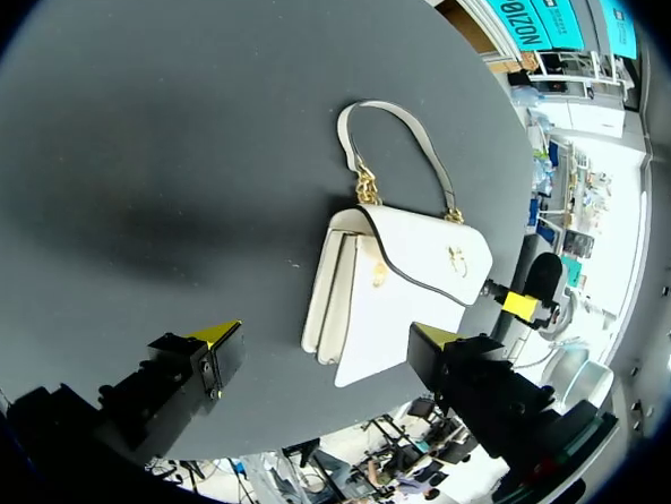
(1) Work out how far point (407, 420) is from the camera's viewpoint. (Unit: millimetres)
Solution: 2655 millimetres
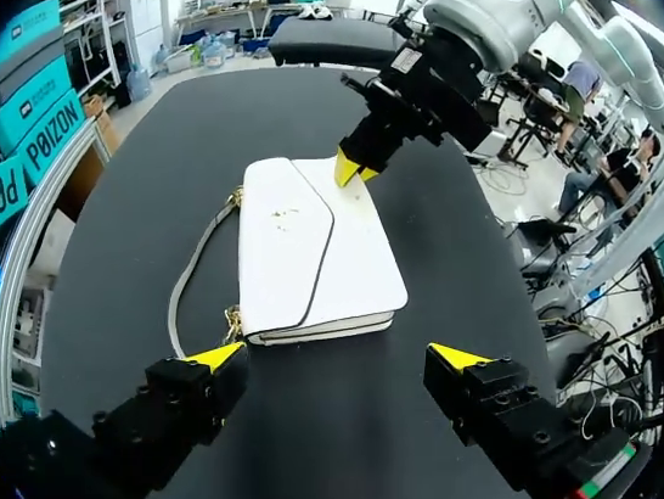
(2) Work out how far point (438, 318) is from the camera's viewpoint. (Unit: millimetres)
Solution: 248 millimetres
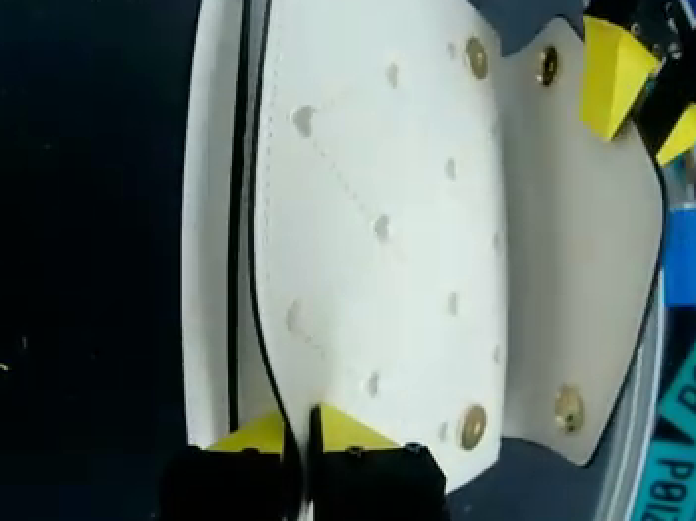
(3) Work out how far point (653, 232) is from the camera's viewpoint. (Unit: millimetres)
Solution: 117 millimetres
